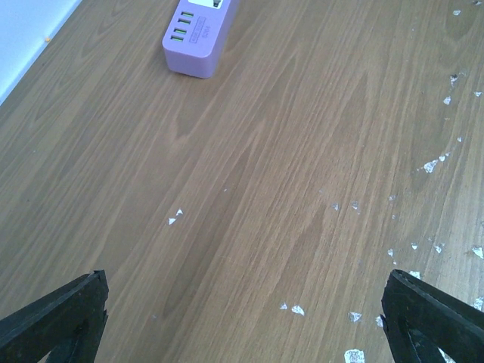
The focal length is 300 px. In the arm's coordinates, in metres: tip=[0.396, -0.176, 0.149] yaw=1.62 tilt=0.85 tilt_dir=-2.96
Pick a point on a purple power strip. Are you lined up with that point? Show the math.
Purple power strip: pixel (195, 35)
Where the gripper would land, going straight down: (272, 300)
Error right in the picture: about -0.059 m
Error up in the picture: about 0.234 m
Picture right, in the arm's axes = (cos(yaw), sin(yaw)) = (cos(1.62), sin(1.62)) = (-0.049, 0.999)
Picture up, in the arm's axes = (-sin(yaw), cos(yaw)) = (-0.999, -0.049)
Move = error right * picture right + error up * picture up = -0.059 * (-0.049, 0.999) + 0.234 * (-0.999, -0.049) = (-0.231, -0.070) m
Target = tip + move = (0.396, -0.176) + (-0.231, -0.070) = (0.165, -0.246) m
Distance to move = sqrt((-0.231)^2 + (-0.070)^2) = 0.241 m
Lined up (within 0.02 m)? 0.241 >= 0.02, so no
